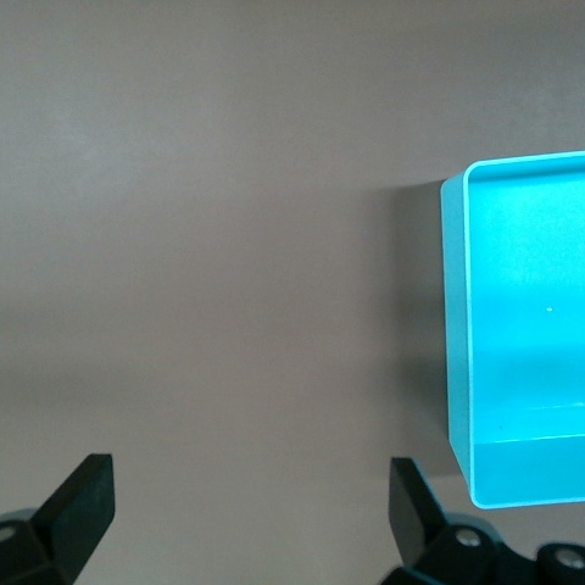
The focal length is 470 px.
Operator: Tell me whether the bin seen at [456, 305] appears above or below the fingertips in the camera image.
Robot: above
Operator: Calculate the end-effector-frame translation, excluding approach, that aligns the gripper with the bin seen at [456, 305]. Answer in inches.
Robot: 6.9 inches to the right and 0.6 inches up
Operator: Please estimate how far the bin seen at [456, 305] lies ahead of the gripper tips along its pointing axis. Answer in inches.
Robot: 11.4 inches
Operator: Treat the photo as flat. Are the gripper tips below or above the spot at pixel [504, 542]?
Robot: above
